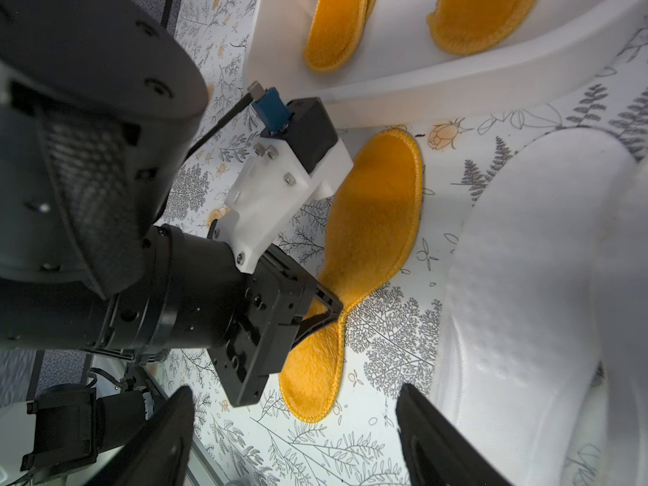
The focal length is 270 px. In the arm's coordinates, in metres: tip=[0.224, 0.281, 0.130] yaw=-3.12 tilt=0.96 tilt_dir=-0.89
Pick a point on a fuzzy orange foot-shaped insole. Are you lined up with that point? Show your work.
Fuzzy orange foot-shaped insole: pixel (376, 203)
Going straight down, the gripper lands at: (410, 361)
Error right in the image ~ -0.013 m
Error up in the image ~ 0.105 m
Image right, in the arm's axes = (cos(yaw), sin(yaw)) = (cos(-3.12), sin(-3.12)) = (-1.000, -0.022)
Image up, in the arm's axes = (-sin(yaw), cos(yaw)) = (0.022, -1.000)
Move = error right * image right + error up * image up = -0.013 * (-1.000, -0.022) + 0.105 * (0.022, -1.000) = (0.015, -0.105) m
Goal = tip + move = (0.224, 0.281) + (0.015, -0.105) = (0.239, 0.176) m
Distance to move = sqrt(0.015**2 + (-0.105)**2) = 0.106 m
Lined up (within 0.02 m)? 0.106 >= 0.02, so no
